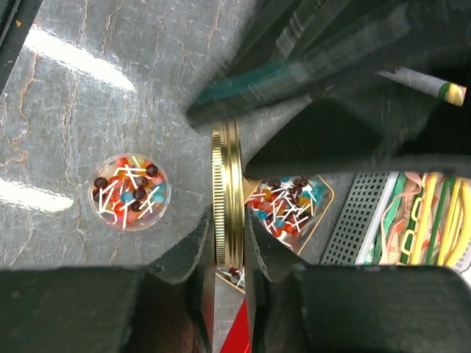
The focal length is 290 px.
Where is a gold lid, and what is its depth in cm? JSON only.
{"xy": [228, 191], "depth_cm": 11.8}
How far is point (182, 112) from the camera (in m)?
0.375
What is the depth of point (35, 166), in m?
0.314
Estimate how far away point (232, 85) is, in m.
0.104
